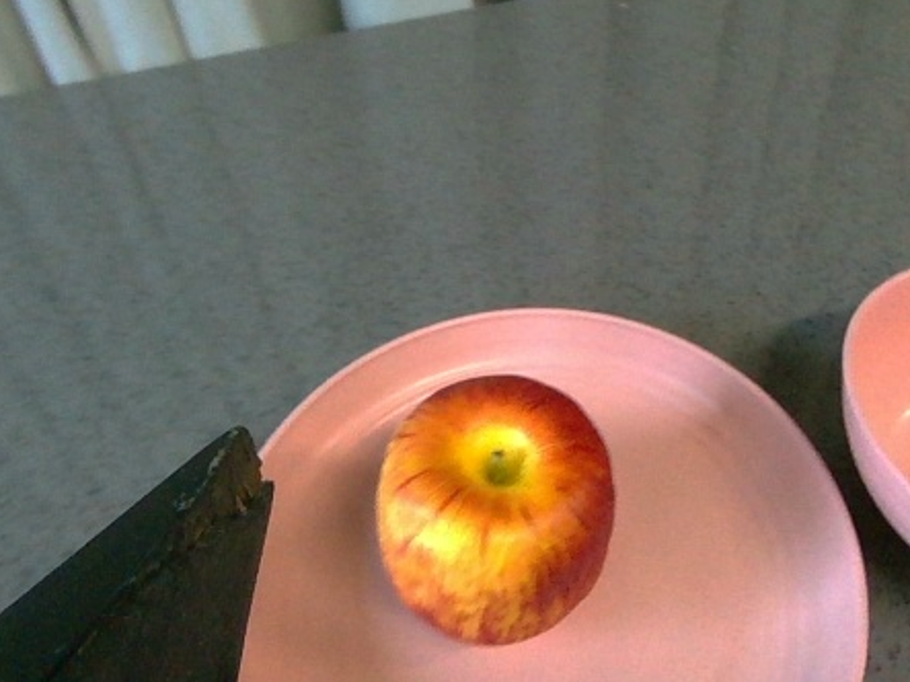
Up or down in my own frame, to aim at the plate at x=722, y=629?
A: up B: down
B
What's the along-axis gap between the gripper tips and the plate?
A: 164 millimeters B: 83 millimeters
B
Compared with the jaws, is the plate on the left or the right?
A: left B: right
B
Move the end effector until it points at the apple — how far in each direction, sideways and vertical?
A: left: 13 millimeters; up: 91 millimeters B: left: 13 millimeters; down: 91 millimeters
B
